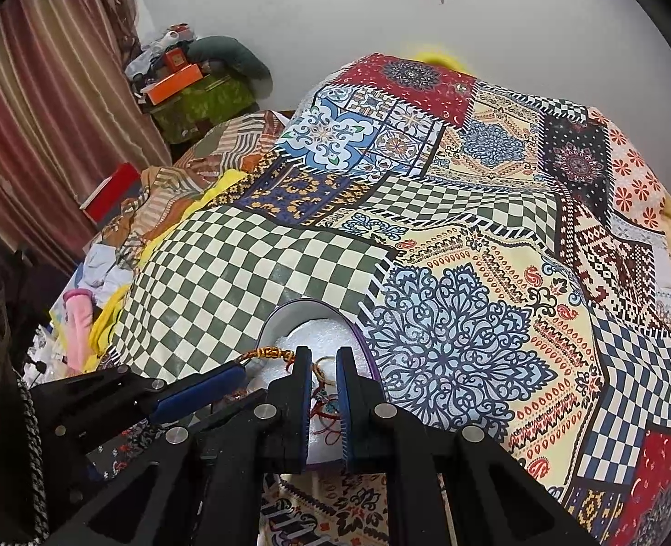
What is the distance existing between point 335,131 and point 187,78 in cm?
118.0

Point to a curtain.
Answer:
(29, 120)

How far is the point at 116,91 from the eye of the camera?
1.005m

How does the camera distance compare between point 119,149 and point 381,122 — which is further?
point 119,149

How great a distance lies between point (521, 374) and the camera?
131 millimetres

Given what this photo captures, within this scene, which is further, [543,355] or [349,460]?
[543,355]

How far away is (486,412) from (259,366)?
0.134 meters

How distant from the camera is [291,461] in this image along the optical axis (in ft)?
0.200

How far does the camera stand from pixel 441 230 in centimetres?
21.4

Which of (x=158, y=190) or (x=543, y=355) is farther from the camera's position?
(x=158, y=190)

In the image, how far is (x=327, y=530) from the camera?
9.5cm

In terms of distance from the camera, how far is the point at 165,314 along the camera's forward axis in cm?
20.8

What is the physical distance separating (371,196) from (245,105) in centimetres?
149.9

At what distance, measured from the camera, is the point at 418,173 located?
1.111 feet

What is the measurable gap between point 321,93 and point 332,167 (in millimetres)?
175

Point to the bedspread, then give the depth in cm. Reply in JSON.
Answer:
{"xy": [456, 341], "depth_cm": 16.4}

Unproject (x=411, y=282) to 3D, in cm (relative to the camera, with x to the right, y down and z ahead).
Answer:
(5.1, 0.6, 18.6)

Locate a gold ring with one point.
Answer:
(325, 366)

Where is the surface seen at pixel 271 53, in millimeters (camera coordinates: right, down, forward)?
(-312, -1162, 1140)

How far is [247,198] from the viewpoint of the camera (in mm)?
282
